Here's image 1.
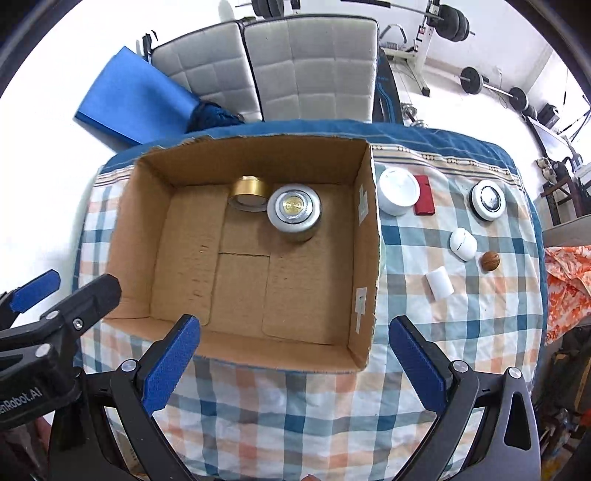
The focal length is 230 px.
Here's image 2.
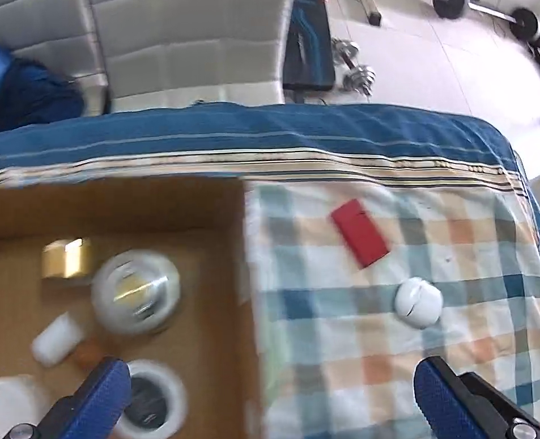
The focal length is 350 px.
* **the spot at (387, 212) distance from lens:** 14.4 inches
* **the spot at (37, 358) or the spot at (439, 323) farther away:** the spot at (439, 323)
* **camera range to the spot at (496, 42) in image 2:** 71.0 inches
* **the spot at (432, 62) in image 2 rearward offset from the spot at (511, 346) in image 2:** 47.7 inches
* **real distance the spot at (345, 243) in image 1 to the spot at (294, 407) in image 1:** 9.9 inches
